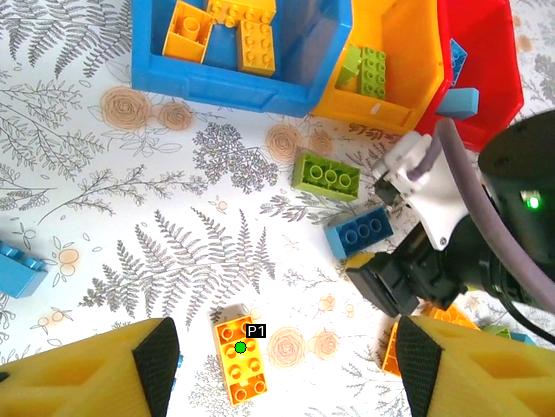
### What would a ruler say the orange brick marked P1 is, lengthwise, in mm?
Looks like 63 mm.

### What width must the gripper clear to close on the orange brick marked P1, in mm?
I'd estimate 32 mm.

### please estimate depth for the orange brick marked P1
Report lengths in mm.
Somewhere near 269 mm.

